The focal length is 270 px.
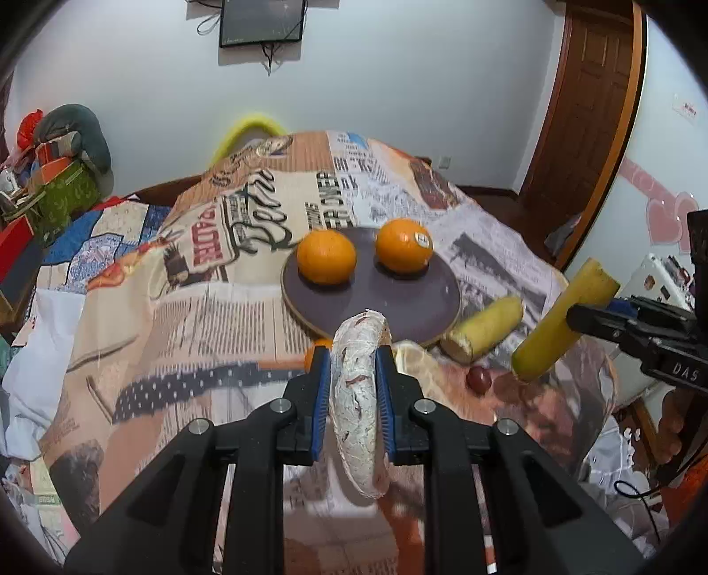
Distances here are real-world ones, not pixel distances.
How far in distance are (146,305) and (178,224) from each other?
250 millimetres

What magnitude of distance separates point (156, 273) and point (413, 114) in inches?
64.63

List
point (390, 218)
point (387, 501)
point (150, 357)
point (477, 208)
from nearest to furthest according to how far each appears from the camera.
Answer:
1. point (387, 501)
2. point (150, 357)
3. point (390, 218)
4. point (477, 208)

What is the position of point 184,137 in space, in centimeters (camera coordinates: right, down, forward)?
(-90.0, -77.9, 107.1)

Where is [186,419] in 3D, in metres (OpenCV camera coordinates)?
(-0.128, 0.102, 0.160)

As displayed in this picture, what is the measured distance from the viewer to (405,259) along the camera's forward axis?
294mm

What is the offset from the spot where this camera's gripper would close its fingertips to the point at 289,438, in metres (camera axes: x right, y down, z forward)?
(-0.019, 0.010, -0.061)

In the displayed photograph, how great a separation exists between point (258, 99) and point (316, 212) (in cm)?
114.9

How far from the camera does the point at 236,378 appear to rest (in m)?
0.192

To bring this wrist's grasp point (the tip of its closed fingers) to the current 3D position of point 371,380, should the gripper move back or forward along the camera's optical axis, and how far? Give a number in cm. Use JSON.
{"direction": "back", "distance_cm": 2.6}

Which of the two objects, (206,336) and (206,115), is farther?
(206,115)

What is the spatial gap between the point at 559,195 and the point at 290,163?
2087 mm

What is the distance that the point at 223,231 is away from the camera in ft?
1.119

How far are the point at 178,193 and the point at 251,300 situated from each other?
747mm

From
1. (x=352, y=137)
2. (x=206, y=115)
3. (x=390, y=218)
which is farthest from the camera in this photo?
(x=206, y=115)

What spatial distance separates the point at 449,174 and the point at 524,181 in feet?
2.595

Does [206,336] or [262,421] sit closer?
[262,421]

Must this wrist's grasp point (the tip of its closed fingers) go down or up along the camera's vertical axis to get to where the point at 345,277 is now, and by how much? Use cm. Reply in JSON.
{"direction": "up", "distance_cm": 4.2}

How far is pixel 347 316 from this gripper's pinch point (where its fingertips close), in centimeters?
13.3

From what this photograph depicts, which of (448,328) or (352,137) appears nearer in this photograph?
(448,328)

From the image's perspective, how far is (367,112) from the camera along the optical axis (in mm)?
1326

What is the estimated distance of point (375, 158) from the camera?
0.618m

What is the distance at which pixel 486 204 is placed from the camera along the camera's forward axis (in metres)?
1.925

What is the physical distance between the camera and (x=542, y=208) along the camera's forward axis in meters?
1.799

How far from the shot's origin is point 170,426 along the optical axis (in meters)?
0.154

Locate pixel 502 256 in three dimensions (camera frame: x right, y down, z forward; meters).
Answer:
(0.246, -0.048, 0.404)

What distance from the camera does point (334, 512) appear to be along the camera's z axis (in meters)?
0.131
